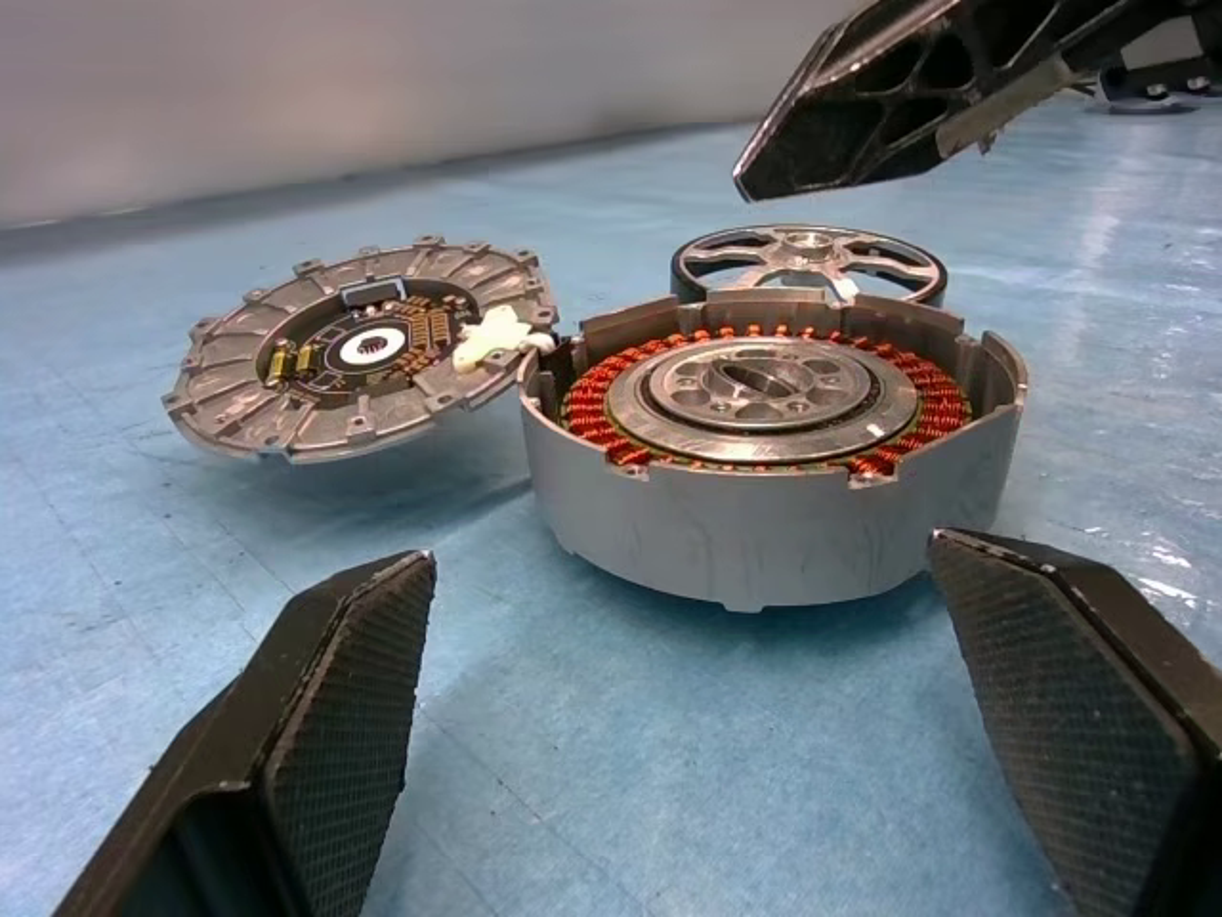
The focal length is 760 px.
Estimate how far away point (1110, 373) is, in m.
0.21
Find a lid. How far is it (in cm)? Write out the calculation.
Position in the image: (333, 363)
Edge pixels: (165, 403), (552, 298)
Size in pixels = sqrt((552 - 165)^2 + (403 - 298)^2) = 401 px
Physical size ≈ 9.0 cm
Depth = focal length * physical size / size in pixels = 760 * 9.0 / 401 = 17.1 cm
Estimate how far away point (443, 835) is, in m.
0.10
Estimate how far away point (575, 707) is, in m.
0.11
